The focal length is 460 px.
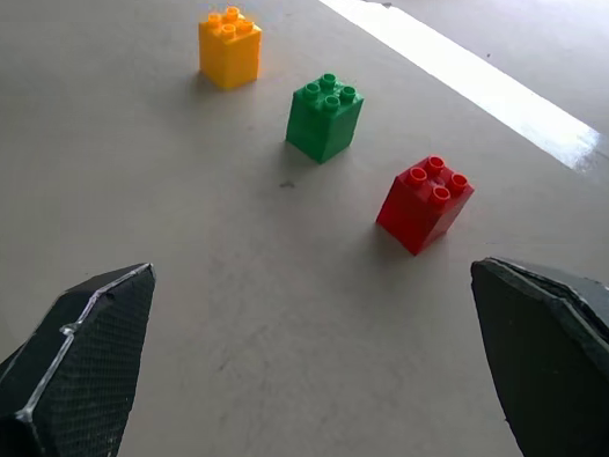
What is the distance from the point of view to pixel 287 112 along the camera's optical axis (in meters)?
0.312

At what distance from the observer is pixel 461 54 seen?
0.388 metres

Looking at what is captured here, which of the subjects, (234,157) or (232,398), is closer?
(232,398)

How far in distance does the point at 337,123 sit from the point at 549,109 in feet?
0.635

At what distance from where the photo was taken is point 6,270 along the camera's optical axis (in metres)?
0.210

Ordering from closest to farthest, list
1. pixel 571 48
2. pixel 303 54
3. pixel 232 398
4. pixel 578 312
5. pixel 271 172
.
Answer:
1. pixel 578 312
2. pixel 232 398
3. pixel 271 172
4. pixel 303 54
5. pixel 571 48

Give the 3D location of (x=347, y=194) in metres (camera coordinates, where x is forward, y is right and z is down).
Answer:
(0.272, 0.025, -0.020)

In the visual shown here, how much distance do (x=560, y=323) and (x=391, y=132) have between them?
25.7 centimetres

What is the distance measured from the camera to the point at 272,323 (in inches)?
8.46

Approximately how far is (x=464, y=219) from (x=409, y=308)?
74 millimetres

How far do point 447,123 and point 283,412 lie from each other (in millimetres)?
232

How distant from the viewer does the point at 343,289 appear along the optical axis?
23.2 cm

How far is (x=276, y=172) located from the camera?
276mm

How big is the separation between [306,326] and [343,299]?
25mm

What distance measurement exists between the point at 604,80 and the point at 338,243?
0.305 meters

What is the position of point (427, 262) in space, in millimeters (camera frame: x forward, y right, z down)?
(250, 66, 18)

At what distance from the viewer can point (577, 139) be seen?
337 millimetres

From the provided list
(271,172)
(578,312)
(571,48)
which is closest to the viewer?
(578,312)

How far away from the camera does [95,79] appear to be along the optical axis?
306 mm

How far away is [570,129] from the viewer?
1.126ft

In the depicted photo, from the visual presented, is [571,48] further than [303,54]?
Yes

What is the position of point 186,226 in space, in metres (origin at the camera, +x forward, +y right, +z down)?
(0.241, -0.063, -0.001)
